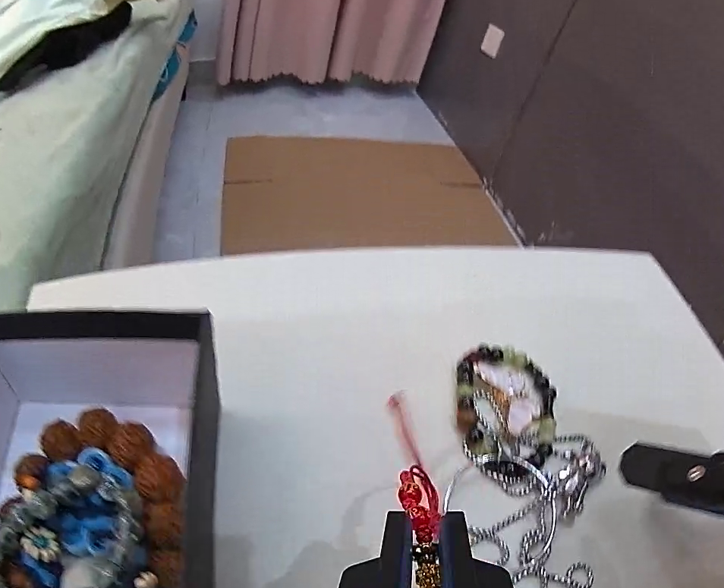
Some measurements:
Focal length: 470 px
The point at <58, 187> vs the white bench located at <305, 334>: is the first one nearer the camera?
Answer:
No.
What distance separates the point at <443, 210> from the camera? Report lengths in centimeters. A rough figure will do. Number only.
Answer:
114
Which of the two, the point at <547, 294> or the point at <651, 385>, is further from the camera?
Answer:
point at <547, 294>
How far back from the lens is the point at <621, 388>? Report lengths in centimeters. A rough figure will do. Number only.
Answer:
23
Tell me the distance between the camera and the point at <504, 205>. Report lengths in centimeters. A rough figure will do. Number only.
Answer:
118
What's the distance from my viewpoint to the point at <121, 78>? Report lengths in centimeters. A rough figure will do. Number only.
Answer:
49
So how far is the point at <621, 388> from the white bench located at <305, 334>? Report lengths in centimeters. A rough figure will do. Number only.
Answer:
18
